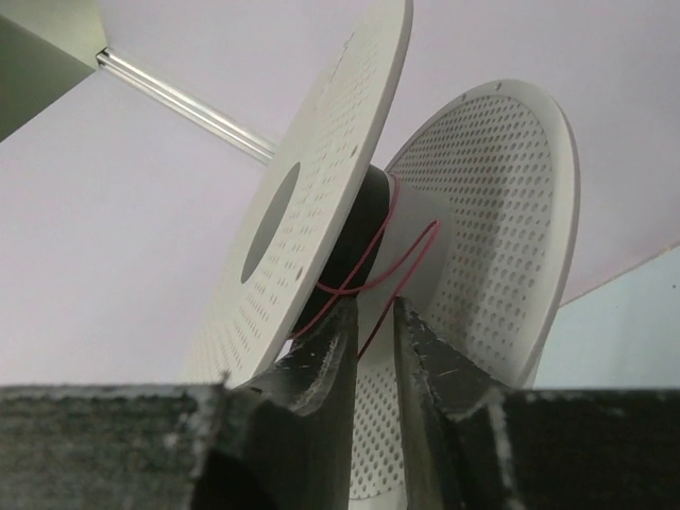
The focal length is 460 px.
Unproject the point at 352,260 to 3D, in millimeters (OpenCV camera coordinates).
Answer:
(5, 2, 176)

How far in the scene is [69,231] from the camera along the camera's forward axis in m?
0.726

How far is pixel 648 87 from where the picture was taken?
454mm

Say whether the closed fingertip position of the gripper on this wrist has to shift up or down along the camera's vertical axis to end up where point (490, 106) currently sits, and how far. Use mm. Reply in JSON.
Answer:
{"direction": "up", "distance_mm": 75}

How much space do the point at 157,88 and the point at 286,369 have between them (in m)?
0.902

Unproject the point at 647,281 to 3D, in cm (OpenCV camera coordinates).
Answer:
(40.9, 3.5, 57.3)

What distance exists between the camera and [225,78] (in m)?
0.781

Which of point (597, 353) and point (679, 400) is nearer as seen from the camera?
point (679, 400)

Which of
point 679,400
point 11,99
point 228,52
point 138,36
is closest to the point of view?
point 679,400

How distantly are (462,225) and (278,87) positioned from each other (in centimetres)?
64.0

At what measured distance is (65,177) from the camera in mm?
762

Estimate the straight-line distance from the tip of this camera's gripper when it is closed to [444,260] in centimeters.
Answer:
3.3

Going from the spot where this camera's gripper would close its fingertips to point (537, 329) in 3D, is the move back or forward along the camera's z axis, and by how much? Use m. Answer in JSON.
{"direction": "back", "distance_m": 0.043}

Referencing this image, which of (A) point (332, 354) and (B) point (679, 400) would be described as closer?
(B) point (679, 400)

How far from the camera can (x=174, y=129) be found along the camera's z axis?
0.850 metres

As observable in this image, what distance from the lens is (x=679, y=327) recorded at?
0.474 meters

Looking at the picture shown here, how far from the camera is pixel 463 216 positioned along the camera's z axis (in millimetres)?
160

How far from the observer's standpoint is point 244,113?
82.4 cm

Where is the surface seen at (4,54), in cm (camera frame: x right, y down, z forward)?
(-83.7, -50.2, 121.0)

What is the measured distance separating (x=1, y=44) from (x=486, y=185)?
1.442 meters

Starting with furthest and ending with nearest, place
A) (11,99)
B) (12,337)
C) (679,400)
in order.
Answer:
1. (11,99)
2. (12,337)
3. (679,400)

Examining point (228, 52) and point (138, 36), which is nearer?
point (228, 52)

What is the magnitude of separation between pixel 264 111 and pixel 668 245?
0.654m

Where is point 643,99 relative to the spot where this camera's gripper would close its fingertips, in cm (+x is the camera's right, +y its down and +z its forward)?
(31.5, -18.6, 31.5)

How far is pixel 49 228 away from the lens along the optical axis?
0.721 metres

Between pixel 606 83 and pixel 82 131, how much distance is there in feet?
2.614

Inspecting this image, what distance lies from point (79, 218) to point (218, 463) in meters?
0.811
